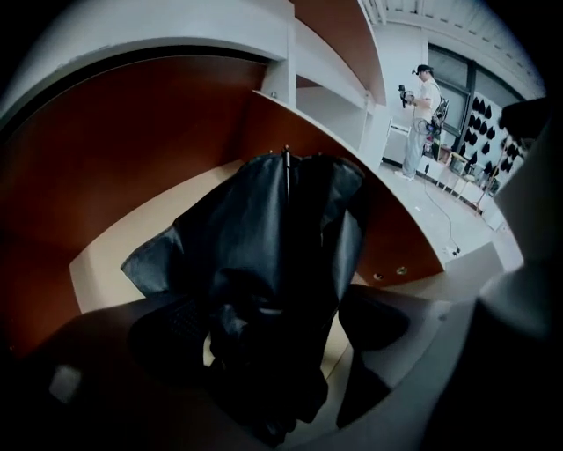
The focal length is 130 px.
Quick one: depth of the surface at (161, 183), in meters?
0.120 meters
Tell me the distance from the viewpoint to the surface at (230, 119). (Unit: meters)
0.128 meters
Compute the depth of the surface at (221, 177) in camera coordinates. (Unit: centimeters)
15.8 centimeters
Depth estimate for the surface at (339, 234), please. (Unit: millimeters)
74 millimeters
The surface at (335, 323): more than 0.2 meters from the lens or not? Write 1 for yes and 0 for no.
0
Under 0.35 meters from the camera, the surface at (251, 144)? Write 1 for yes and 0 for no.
1
